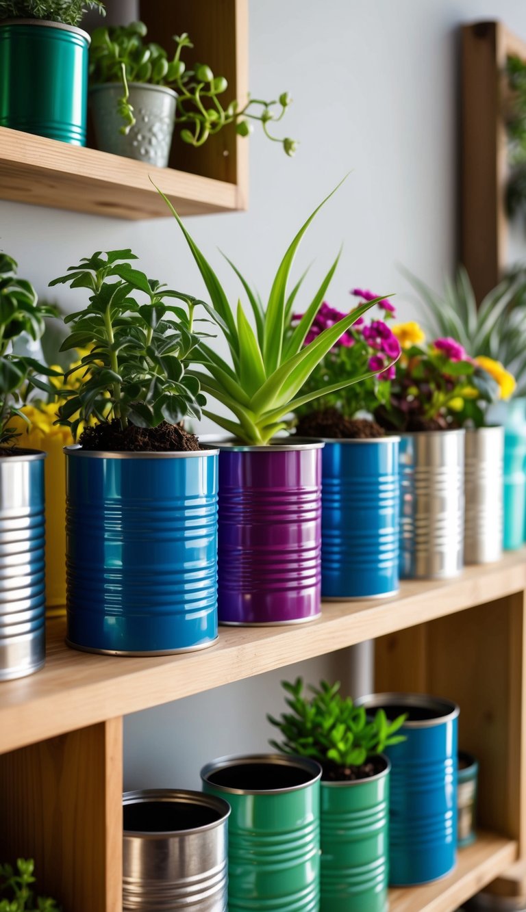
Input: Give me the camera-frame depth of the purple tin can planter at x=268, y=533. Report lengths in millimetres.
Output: About 911 millimetres from the camera.
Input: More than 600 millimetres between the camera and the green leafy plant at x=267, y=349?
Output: yes
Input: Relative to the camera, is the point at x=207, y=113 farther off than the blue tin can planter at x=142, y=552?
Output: yes
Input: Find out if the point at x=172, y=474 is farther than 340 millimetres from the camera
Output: yes
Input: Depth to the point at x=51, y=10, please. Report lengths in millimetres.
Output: Its depth is about 865 millimetres.
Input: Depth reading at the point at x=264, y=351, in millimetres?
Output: 941 millimetres.
